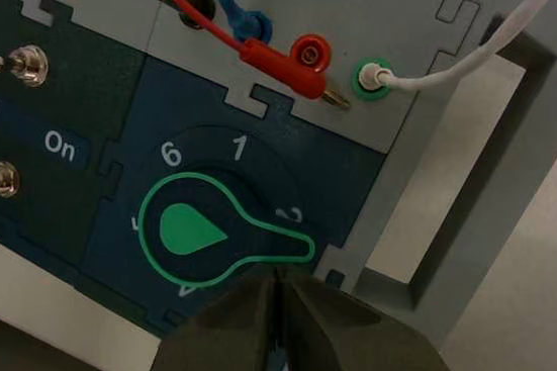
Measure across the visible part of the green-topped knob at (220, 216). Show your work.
Actual size ~ 3.4 cm
Edges: (211, 176), (234, 272)
Size in pixels = sqrt((234 - 211)**2 + (272 - 176)**2) = 99 px
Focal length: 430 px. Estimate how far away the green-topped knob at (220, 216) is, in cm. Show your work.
Distance from the camera = focal length * actual size / size in pixels = 430 * 3.4 / 99 = 14.8 cm
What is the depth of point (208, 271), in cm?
15.2
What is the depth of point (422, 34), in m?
0.138
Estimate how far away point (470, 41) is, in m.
0.134
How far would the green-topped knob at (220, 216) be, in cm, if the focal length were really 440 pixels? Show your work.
Distance from the camera = focal length * actual size / size in pixels = 440 * 3.4 / 99 = 15.1 cm
